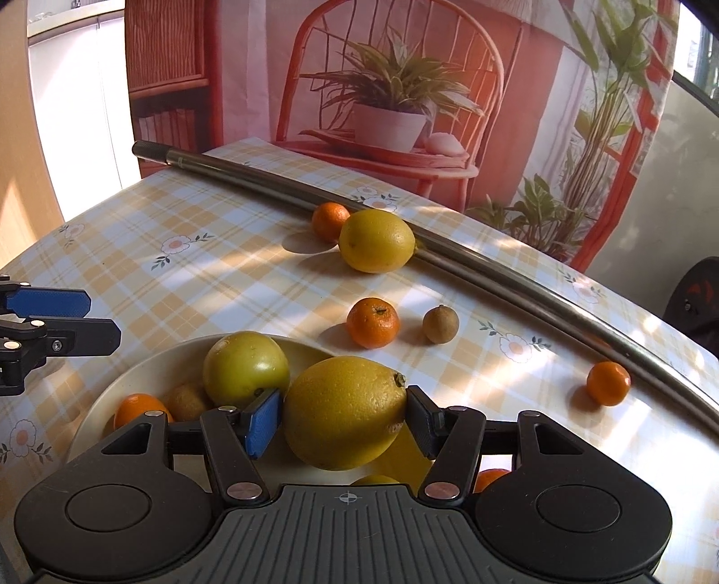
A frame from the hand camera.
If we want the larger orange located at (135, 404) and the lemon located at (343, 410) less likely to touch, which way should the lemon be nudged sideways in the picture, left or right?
Right.

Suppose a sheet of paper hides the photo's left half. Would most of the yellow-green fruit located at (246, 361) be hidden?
Yes.

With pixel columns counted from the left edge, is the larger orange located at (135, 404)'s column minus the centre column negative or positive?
Negative.

